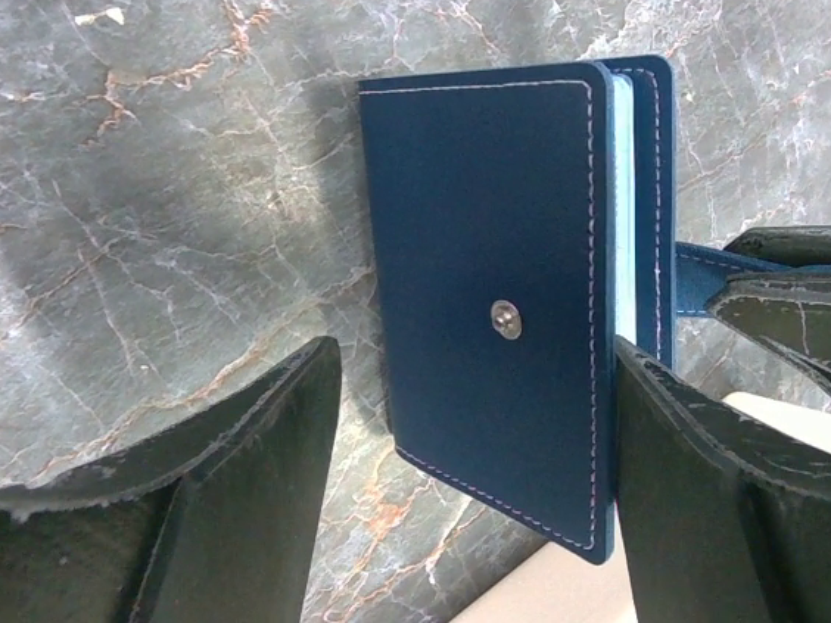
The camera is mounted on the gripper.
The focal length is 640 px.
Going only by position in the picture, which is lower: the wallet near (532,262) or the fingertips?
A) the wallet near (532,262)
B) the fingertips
B)
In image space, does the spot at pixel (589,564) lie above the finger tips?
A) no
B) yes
A)
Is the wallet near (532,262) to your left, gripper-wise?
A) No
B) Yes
A)
